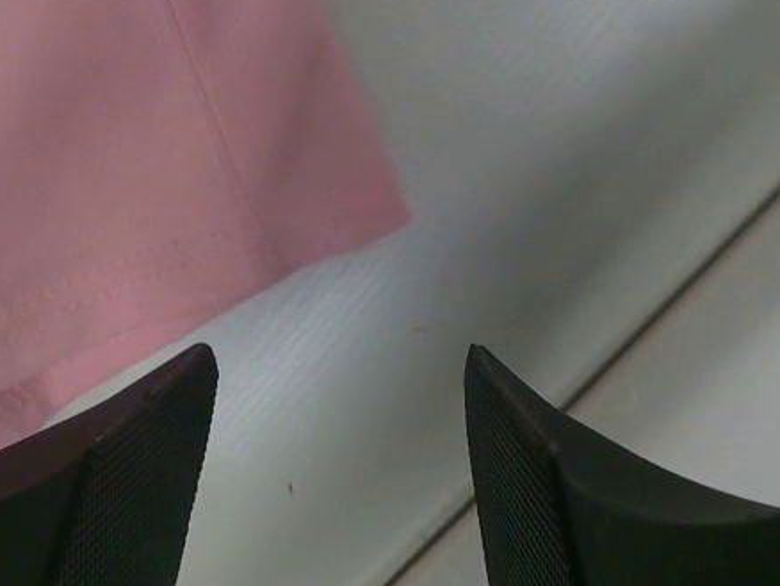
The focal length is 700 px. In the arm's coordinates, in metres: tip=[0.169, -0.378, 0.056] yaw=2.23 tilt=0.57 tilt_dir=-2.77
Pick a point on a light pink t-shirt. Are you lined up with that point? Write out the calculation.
Light pink t-shirt: at (81, 113)
Going straight down, the gripper lands at: (313, 287)
Error right in the image ≈ -0.054 m
Error up in the image ≈ 0.048 m
Image right, in the arm's axes = (cos(yaw), sin(yaw)) = (cos(2.23), sin(2.23)) = (-0.612, 0.790)
Image up, in the arm's axes = (-sin(yaw), cos(yaw)) = (-0.790, -0.612)
Move = error right × image right + error up × image up = -0.054 × (-0.612, 0.790) + 0.048 × (-0.790, -0.612) = (-0.005, -0.072) m
Goal = tip + move = (0.169, -0.378) + (-0.005, -0.072) = (0.164, -0.450) m
Length of the move = √((-0.005)² + (-0.072)²) = 0.072 m
Lined up (within 0.02 m)? 0.072 ≥ 0.02, so no
